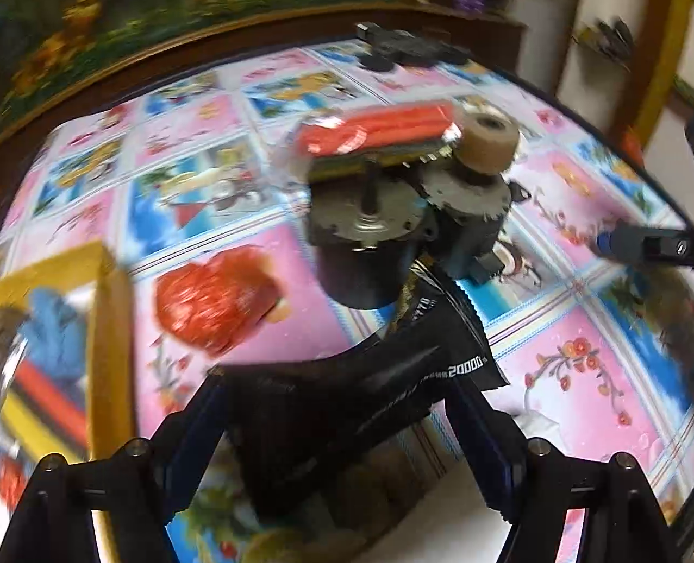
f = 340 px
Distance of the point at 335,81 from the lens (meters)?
0.392 m
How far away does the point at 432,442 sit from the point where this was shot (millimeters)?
145 mm
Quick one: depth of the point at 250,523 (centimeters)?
12.2 cm
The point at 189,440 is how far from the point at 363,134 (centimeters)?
12.3 cm
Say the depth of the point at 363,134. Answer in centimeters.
12.6 cm
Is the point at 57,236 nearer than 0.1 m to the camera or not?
no
